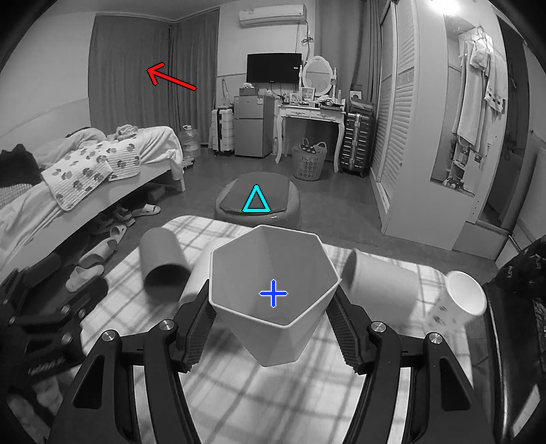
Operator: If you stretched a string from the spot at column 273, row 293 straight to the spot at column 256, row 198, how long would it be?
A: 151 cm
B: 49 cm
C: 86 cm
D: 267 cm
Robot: B
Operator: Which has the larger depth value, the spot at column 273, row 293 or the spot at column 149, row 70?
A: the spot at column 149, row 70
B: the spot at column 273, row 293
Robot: A
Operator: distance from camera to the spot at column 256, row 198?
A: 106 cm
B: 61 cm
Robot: B
